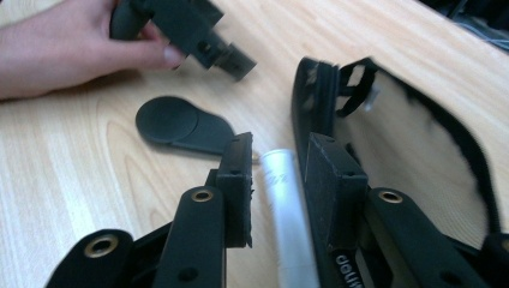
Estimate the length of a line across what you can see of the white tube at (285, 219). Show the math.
Physical span ≈ 2.0 cm
Edge pixels: (274, 221), (306, 217)
Span in the image = √((306 − 274)² + (221 − 217)²) = 32 px
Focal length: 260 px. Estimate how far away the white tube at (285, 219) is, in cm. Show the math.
Depth = focal length × physical span ÷ span in the image = 260 × 2.0 ÷ 32 = 16.2 cm
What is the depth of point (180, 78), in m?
0.252
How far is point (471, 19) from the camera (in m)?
1.661
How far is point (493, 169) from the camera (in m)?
0.233
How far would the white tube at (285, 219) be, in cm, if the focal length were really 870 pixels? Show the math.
Depth = focal length × physical span ÷ span in the image = 870 × 2.0 ÷ 32 = 54.4 cm
